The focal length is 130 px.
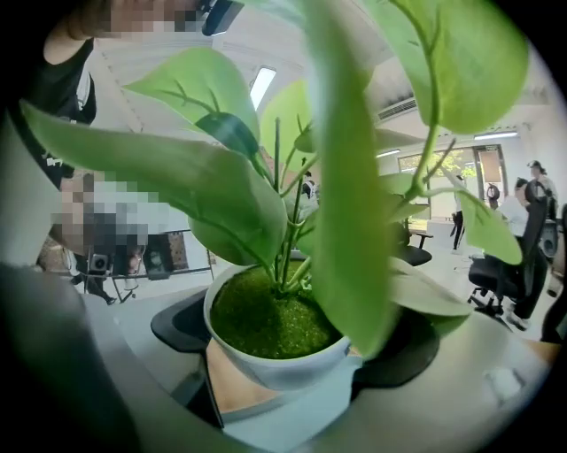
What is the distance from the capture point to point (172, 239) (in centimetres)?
208.2

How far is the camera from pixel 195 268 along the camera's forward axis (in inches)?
78.22

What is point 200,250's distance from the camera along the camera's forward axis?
204.4cm
